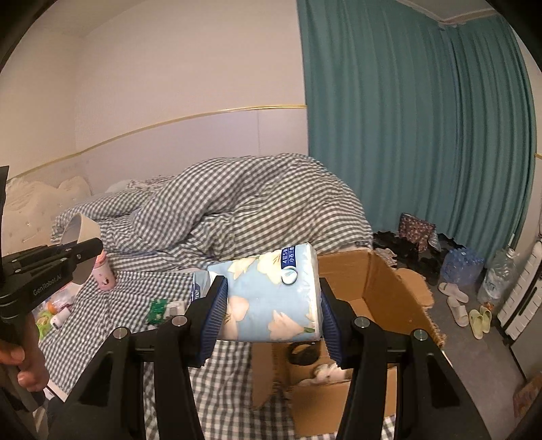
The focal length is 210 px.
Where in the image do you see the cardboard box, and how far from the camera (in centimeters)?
[389,281], 36.3 centimeters

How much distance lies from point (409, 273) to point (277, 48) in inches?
60.09

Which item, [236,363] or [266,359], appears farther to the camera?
[236,363]

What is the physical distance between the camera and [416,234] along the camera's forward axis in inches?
63.52

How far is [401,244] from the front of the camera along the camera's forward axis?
1.59 m

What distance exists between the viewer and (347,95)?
1256 mm

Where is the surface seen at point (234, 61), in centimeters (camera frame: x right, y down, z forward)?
(-25.0, -114.8, 109.3)

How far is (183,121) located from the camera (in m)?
1.27

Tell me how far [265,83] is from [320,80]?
16.02 inches

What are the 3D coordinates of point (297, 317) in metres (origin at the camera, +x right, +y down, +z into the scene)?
(0.013, 0.044, 0.095)

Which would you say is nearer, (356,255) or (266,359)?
(266,359)

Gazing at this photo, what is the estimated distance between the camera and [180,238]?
0.66m

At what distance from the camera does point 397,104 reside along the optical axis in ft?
4.15

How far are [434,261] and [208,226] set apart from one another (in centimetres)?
176.0

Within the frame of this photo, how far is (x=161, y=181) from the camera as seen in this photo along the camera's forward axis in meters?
1.04

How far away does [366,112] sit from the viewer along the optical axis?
1313 millimetres

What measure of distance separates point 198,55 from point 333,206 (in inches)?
55.91

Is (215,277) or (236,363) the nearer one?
(215,277)
